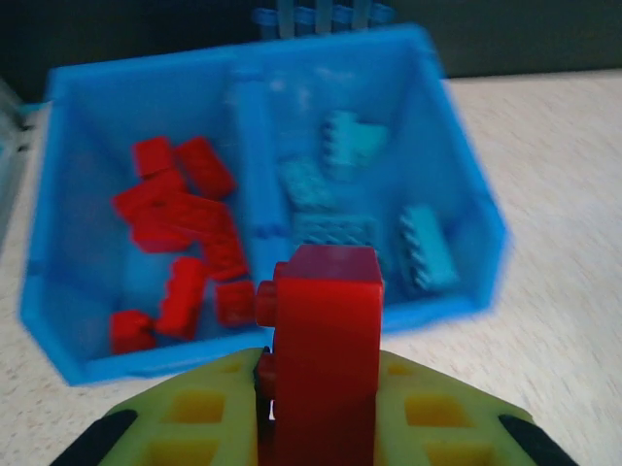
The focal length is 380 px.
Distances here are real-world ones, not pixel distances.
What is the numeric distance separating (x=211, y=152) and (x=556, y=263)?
34.6 cm

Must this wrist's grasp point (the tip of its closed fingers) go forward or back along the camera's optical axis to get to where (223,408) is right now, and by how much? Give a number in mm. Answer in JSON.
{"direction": "back", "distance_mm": 23}

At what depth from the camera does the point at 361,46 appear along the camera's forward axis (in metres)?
0.318

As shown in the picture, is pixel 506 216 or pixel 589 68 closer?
pixel 506 216

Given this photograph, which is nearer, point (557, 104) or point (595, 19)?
point (595, 19)

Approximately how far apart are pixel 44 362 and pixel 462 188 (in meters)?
0.363

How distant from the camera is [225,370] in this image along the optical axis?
3.01 inches

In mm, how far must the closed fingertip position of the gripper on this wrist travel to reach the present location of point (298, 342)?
28

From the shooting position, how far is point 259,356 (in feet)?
0.274

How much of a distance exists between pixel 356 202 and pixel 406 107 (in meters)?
0.100

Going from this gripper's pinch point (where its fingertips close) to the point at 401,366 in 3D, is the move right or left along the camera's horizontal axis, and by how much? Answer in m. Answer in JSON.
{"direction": "right", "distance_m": 0.018}

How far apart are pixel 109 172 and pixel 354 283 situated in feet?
1.130

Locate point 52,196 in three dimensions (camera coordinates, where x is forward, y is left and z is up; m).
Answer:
(0.255, 0.176, 0.024)

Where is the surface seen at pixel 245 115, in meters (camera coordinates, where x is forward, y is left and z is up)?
(0.280, 0.049, 0.087)

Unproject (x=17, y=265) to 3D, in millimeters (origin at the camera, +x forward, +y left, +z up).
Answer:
(350, 274, -31)

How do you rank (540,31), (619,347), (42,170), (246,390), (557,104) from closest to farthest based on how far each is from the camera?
(246,390)
(42,170)
(619,347)
(540,31)
(557,104)

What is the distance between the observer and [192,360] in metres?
0.265

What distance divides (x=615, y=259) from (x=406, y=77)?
0.859ft

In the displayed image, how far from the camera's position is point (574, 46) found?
41.7 cm

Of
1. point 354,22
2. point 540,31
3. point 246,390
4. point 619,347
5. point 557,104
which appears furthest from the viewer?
point 557,104

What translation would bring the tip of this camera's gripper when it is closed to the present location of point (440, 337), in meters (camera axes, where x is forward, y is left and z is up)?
(0.231, -0.110, -0.056)

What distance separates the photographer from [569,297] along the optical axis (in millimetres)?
339

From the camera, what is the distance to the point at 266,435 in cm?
6.2

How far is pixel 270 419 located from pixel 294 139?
1.180 feet

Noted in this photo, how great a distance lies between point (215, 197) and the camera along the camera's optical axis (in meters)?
0.366

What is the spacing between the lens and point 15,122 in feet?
1.438

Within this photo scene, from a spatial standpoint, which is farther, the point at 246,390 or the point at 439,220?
the point at 439,220
